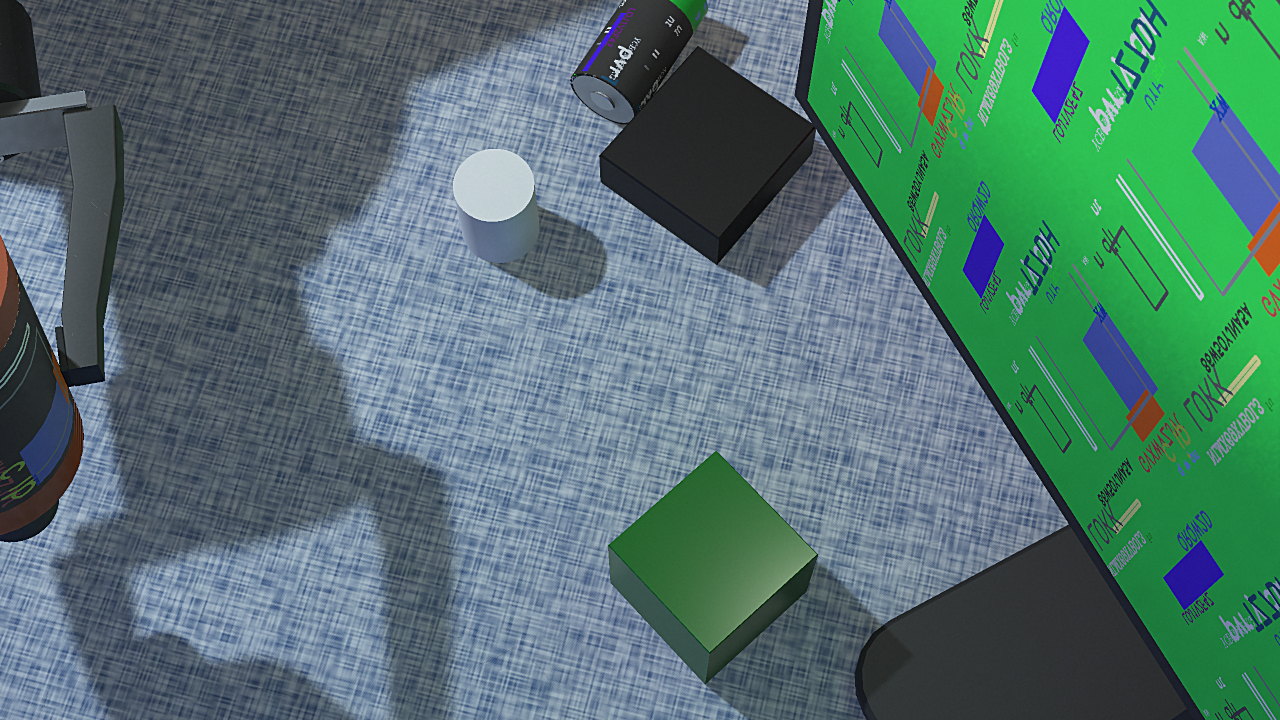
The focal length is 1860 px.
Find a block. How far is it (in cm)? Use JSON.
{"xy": [710, 566], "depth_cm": 66.7}
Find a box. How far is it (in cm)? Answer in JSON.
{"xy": [707, 154], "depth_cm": 76.0}
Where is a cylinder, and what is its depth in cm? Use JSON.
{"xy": [496, 205], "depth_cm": 73.7}
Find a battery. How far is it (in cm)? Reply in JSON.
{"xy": [635, 55], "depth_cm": 77.0}
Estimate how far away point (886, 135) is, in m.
0.634
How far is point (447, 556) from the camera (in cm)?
72.5
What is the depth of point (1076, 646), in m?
0.701
